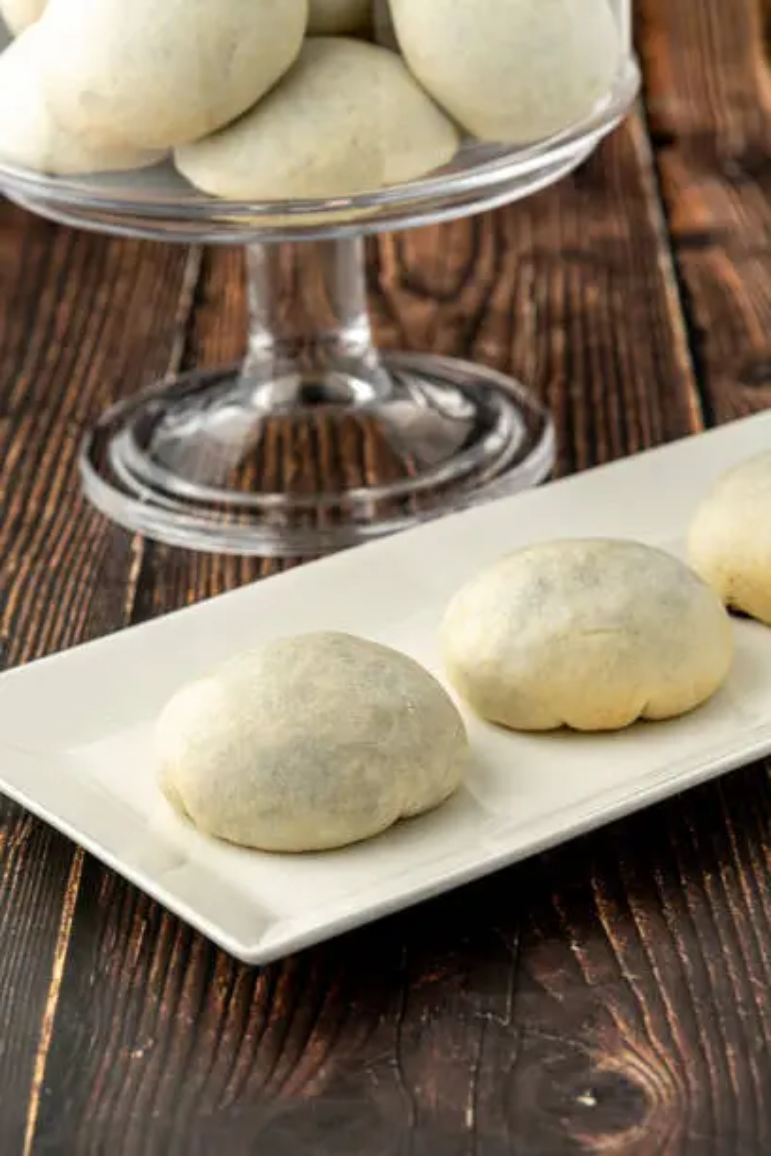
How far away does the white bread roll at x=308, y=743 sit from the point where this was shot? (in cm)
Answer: 70.0 cm
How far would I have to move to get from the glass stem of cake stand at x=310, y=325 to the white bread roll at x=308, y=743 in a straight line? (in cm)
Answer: 23.4 cm
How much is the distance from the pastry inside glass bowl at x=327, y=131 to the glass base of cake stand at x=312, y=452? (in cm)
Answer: 12.0 cm
